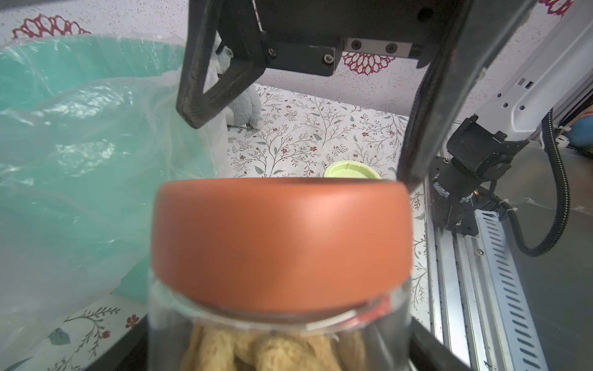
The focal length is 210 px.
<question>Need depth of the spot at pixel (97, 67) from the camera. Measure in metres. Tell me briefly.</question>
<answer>The depth is 0.251 meters.</answer>
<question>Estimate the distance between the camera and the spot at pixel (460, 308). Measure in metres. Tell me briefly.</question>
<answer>Estimated at 0.303 meters.</answer>
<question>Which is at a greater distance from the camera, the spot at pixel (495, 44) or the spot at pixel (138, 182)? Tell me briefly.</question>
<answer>Looks like the spot at pixel (138, 182).</answer>
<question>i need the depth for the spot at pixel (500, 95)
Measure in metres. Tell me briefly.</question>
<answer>It's about 0.320 meters away.</answer>
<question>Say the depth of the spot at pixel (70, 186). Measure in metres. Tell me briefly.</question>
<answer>It's about 0.108 meters away.</answer>
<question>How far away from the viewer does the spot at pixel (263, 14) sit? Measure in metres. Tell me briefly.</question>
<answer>The spot at pixel (263, 14) sits about 0.108 meters away.</answer>
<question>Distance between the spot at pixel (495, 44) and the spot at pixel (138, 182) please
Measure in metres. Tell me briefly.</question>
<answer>roughly 0.182 meters</answer>
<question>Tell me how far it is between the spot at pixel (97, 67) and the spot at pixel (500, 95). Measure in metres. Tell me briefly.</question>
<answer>About 0.566 meters apart.</answer>
